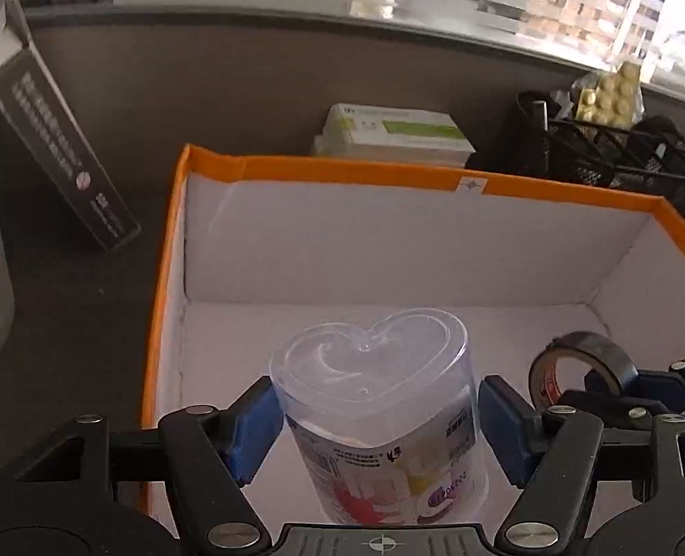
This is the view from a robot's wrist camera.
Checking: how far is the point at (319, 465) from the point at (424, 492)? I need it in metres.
Approximately 0.028 metres.
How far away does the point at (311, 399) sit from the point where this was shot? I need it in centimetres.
Estimated at 12.1 centimetres.
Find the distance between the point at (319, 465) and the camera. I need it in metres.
0.124 metres.
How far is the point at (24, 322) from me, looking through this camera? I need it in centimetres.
Estimated at 25.5 centimetres.
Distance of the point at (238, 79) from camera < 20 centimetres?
no
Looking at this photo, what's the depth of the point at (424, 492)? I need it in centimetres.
12.2 centimetres or so.
